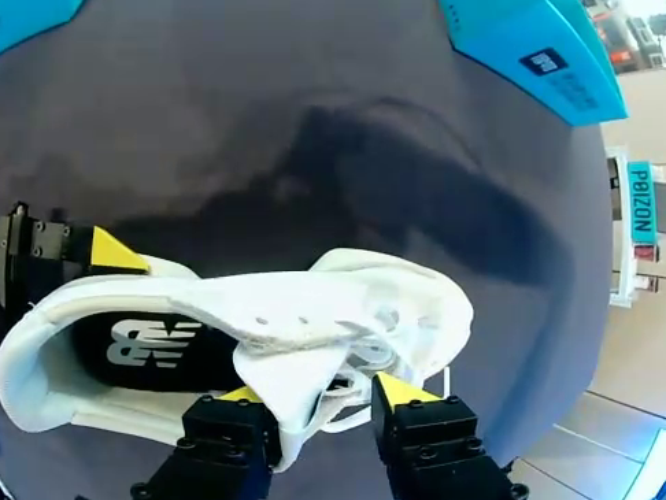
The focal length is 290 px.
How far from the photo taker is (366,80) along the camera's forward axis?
21.9cm

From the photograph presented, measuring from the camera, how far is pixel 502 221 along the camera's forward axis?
0.936 feet

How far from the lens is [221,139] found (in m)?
0.180

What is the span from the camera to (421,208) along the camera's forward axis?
24.1 centimetres

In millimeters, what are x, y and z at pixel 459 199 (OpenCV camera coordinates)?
(123, -51, 259)

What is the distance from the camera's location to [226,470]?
0.057 meters

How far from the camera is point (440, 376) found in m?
0.256

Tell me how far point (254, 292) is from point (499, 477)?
0.102m

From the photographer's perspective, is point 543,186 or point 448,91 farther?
point 543,186

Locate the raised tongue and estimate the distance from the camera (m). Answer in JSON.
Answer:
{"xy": [285, 356], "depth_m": 0.097}

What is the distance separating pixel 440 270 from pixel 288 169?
15.9 centimetres

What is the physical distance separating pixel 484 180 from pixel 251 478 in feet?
1.032

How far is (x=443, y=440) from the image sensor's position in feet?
0.233

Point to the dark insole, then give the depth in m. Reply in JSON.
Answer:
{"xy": [155, 343], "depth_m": 0.132}

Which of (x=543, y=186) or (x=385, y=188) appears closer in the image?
(x=385, y=188)

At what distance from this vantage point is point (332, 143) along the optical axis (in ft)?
0.688

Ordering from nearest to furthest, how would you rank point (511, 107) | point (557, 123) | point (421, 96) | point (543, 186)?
point (421, 96)
point (511, 107)
point (543, 186)
point (557, 123)

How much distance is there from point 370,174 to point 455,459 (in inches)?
7.90

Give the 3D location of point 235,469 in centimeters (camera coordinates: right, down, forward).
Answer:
(-2.7, 5.9, 5.8)
